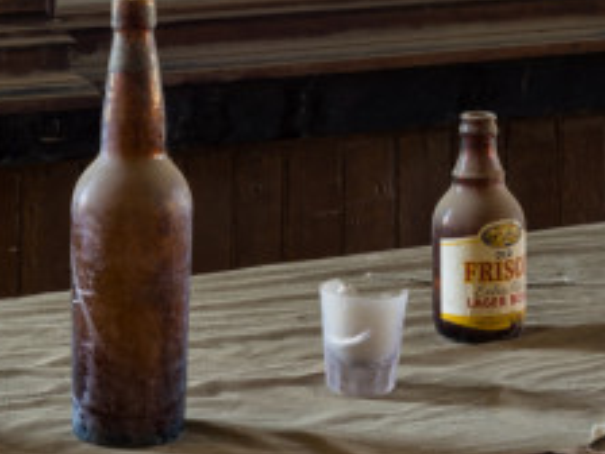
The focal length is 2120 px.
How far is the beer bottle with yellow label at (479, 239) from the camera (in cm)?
180.3
